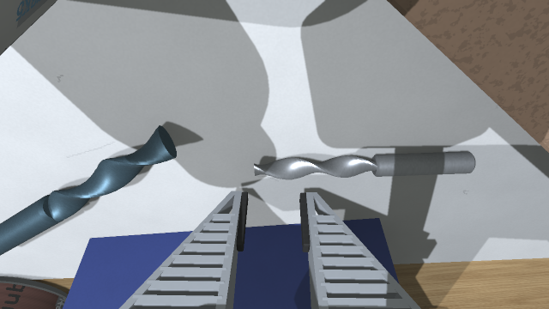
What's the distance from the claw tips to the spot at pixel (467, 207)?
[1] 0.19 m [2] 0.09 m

2

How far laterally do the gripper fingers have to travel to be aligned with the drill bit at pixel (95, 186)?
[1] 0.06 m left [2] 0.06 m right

1

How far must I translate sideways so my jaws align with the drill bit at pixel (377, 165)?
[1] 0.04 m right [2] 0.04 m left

1

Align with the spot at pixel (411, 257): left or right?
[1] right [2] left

1

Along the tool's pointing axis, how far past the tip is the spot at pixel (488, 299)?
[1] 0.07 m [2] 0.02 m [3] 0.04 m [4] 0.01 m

2

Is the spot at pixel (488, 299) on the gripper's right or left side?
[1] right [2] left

1

